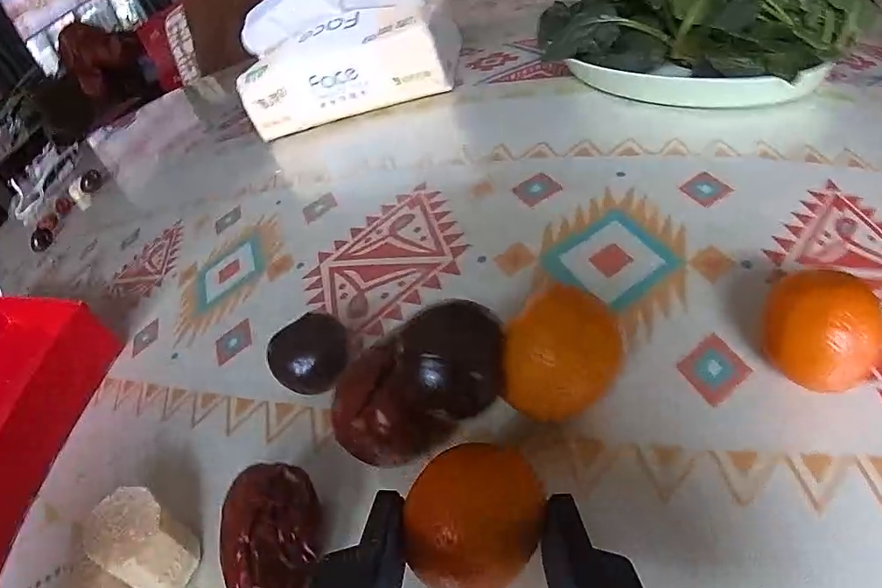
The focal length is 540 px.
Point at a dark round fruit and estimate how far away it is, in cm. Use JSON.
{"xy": [309, 351], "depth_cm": 16.4}
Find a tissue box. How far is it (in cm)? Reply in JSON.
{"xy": [357, 62], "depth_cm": 28.3}
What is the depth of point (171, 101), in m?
0.602
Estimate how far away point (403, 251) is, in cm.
21.4
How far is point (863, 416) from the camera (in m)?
0.119
